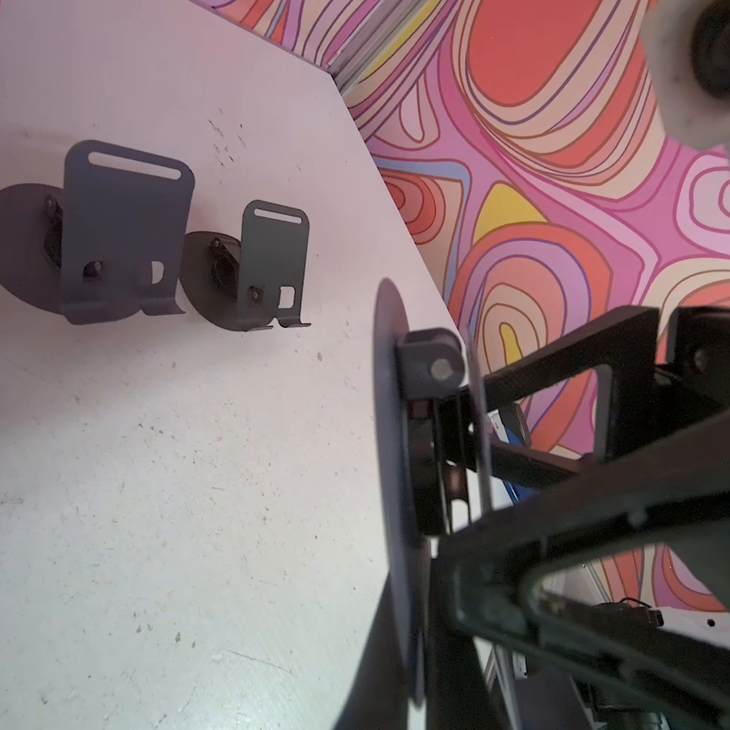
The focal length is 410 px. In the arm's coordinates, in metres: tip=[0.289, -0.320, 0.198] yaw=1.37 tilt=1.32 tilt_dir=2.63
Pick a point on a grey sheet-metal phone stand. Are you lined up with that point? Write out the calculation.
Grey sheet-metal phone stand: at (264, 295)
Where the gripper would land if lowered vertically: (403, 589)
Error right in the picture ≈ 0.005 m, after correcting for the viewing angle (in raw pixels, the point is left of the landing spot)
Error up in the picture ≈ 0.204 m
Picture right, in the arm's axes = (cos(yaw), sin(yaw)) = (cos(1.37), sin(1.37)) = (0.199, 0.980)
Picture up, in the arm's axes = (-sin(yaw), cos(yaw)) = (-0.980, 0.199)
Move = error right · picture right + error up · picture up = 0.005 · (0.199, 0.980) + 0.204 · (-0.980, 0.199) = (-0.199, 0.045) m
Target = tip + move = (0.289, -0.320) + (-0.199, 0.045) = (0.090, -0.275) m
Distance to move = √((-0.199)² + 0.045²) = 0.204 m
Lined up (within 0.02 m)? 0.204 ≥ 0.02, so no
